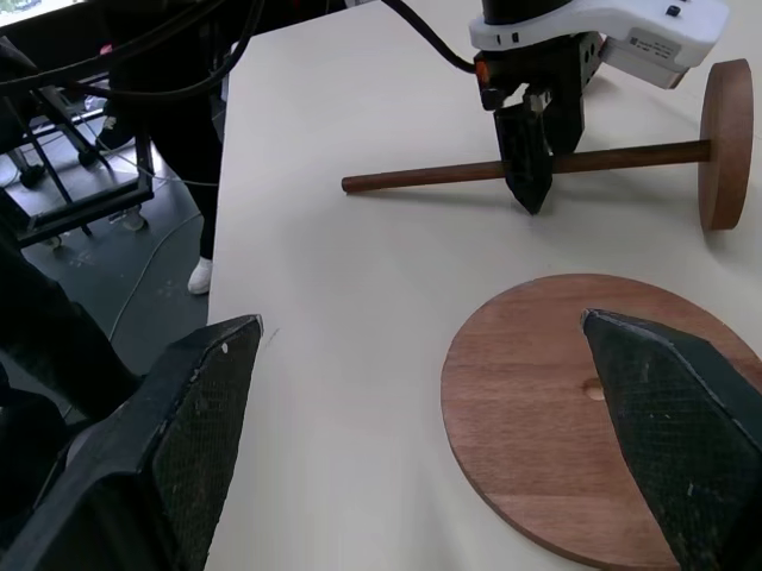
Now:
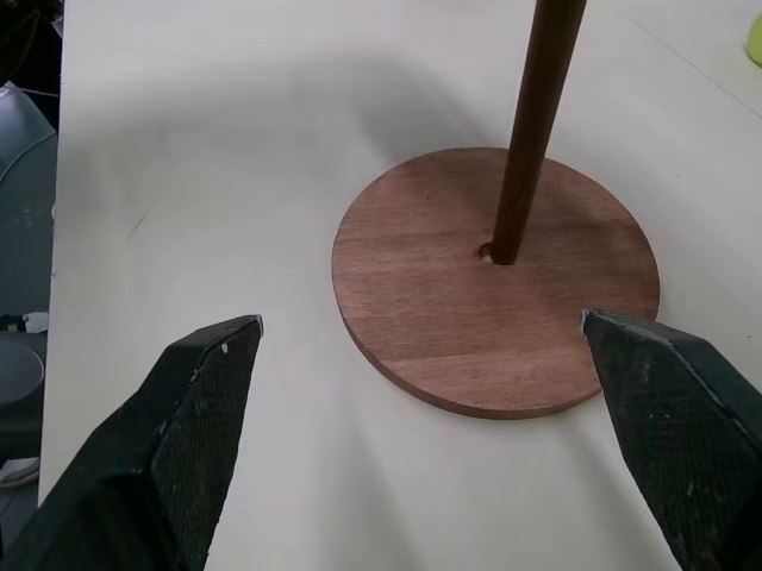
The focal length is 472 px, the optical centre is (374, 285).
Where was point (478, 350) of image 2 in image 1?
[584, 492]
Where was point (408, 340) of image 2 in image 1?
[513, 475]
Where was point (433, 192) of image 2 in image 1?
[539, 320]
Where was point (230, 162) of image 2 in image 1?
[350, 281]
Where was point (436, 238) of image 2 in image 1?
[541, 369]
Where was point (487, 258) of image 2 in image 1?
[593, 394]
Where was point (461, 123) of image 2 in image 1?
[566, 244]
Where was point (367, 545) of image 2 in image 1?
out of view
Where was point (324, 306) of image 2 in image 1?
[432, 428]
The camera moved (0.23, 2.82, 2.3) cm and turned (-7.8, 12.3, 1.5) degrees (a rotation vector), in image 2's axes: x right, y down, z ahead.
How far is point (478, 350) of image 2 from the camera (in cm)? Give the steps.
In image 1: (584, 492)
Lens distortion: small
With the camera's turn undone = (584, 492) rotated by (7.8, -12.3, -1.5) degrees = (469, 405)
Parallax in y = 405 - 350 = 55 px
Pixels from centre = 405 - 285 = 120 px
Depth = (focal length * move down - pixels from centre * move ahead) / parallax = (472 * 2.82 - 120 * 2.3) / 55 = (1331.04 - 276) / 55 = 1055.04 / 55 = 19.2 cm
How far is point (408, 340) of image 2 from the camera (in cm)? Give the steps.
In image 1: (513, 475)
Lens distortion: small
With the camera's turn undone = (513, 475) rotated by (7.8, -12.3, -1.5) degrees = (408, 396)
Parallax in y = 396 - 340 = 56 px
Pixels from centre = 396 - 285 = 111 px
Depth = (focal length * move down - pixels from centre * move ahead) / parallax = (472 * 2.82 - 111 * 2.3) / 56 = (1331.04 - 255.3) / 56 = 1075.74 / 56 = 19.2 cm
